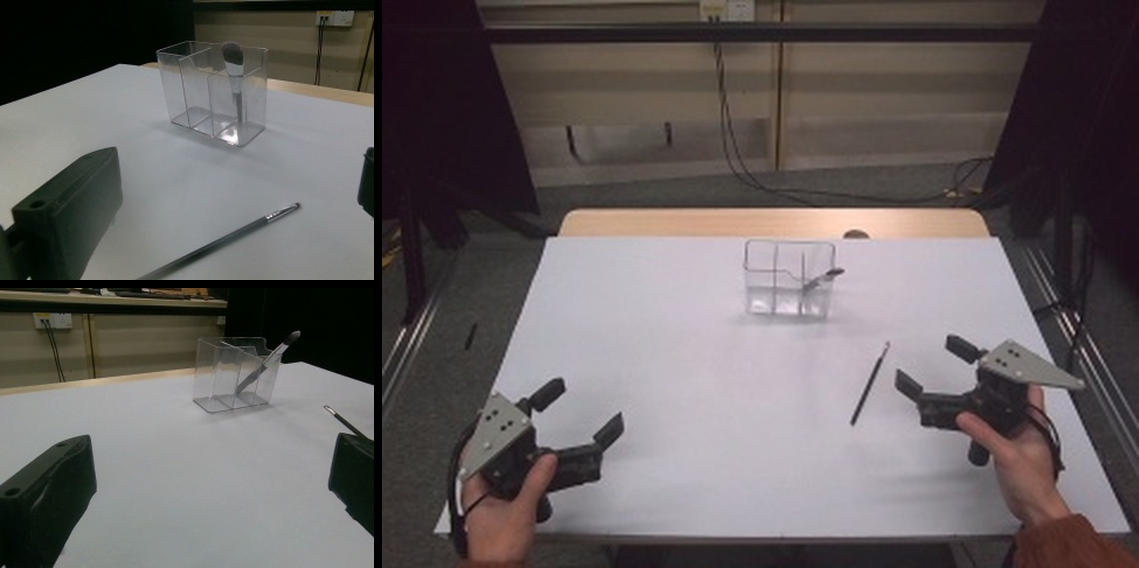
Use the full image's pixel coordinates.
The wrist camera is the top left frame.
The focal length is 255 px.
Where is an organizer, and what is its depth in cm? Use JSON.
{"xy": [215, 95], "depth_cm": 28.0}
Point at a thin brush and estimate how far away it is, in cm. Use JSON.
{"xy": [227, 239], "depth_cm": 19.5}
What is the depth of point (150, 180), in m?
0.263
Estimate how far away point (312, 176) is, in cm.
24.6
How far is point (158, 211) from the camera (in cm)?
22.5
